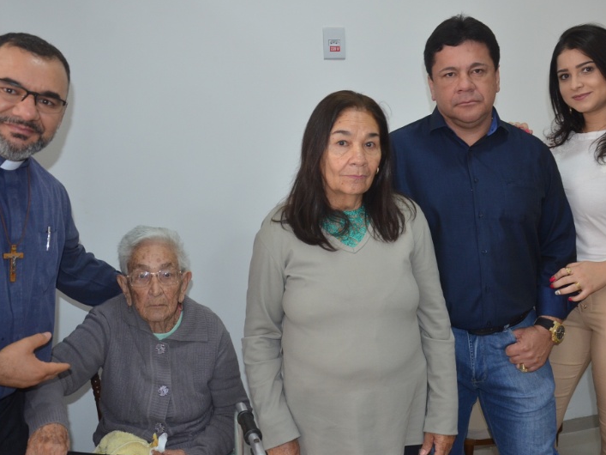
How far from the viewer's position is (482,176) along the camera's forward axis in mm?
1836

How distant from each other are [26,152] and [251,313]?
0.71m

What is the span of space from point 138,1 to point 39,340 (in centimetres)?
146

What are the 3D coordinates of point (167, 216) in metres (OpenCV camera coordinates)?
(-0.56, -0.04, 2.56)

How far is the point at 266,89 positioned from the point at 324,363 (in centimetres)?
138

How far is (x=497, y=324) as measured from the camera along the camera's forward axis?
1840mm

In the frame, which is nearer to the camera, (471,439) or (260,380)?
(260,380)

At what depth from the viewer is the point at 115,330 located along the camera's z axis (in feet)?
6.62

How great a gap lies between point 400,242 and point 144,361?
36.6 inches

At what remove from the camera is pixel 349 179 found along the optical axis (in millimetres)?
1596

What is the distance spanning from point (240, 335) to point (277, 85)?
3.59 feet

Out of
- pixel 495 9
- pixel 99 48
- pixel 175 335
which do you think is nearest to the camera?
pixel 175 335

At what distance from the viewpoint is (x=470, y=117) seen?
70.9 inches

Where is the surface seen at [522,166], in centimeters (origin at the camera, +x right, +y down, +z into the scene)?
(66, -18, 187)

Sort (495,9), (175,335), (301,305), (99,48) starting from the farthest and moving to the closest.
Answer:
(495,9) > (99,48) > (175,335) > (301,305)

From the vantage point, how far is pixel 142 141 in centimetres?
248

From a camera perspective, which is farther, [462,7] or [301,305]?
[462,7]

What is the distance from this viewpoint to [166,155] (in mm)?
2513

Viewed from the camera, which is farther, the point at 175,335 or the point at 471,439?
the point at 471,439

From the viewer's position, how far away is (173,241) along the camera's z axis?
209cm

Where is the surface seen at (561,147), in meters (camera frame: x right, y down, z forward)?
(0.91, -0.28, 2.21)

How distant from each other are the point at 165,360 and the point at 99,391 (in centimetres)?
35

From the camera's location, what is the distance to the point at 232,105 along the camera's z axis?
100 inches
